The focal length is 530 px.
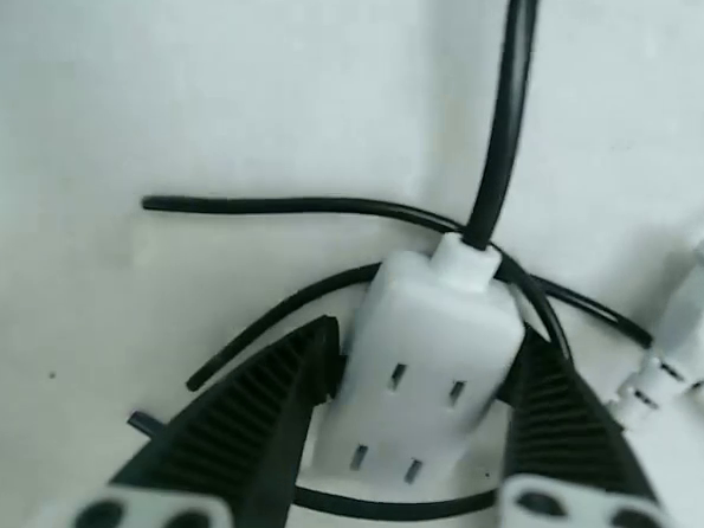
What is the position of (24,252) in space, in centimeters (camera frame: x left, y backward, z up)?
(7.9, -13.3, 0.3)

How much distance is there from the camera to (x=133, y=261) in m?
0.130

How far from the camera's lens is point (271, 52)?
0.111 metres

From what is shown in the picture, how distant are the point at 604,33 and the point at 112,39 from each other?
0.099 metres

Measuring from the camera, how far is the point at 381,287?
4.21 inches

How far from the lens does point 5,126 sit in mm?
123

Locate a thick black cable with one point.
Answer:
(501, 116)

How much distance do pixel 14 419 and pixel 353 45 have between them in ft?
0.443

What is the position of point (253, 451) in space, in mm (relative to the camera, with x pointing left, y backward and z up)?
(16, -87, -30)

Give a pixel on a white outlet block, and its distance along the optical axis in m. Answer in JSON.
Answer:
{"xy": [424, 371], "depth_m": 0.107}

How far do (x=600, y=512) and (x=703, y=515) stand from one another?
95mm

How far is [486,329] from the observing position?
10.2cm

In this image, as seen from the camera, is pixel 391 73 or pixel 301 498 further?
pixel 301 498

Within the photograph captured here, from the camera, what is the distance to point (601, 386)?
0.413 feet

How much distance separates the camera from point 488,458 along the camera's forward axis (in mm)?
139

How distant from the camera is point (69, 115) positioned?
120 millimetres

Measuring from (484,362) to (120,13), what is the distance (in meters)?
0.103

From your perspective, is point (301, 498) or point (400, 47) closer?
point (400, 47)

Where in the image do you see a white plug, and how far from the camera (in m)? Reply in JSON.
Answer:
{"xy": [692, 341], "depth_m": 0.112}
